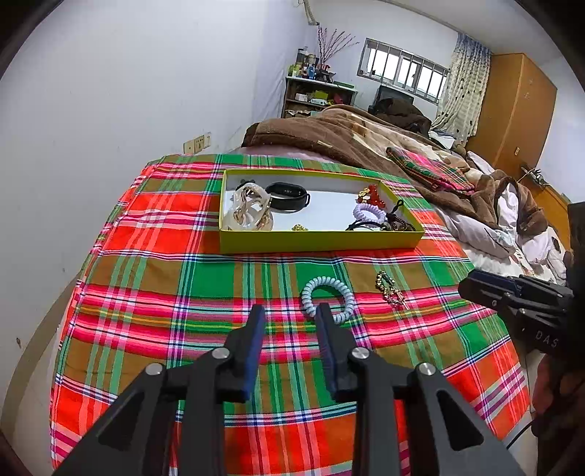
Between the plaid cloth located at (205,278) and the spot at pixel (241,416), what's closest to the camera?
the spot at pixel (241,416)
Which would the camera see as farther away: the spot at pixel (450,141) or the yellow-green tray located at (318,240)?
the spot at pixel (450,141)
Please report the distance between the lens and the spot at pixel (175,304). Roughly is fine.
7 inches
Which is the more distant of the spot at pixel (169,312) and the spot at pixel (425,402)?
the spot at pixel (169,312)
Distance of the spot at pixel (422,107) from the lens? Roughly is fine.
73 inches
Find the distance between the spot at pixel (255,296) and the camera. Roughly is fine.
8 inches
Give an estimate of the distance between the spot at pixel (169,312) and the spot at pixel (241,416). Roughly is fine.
4 inches
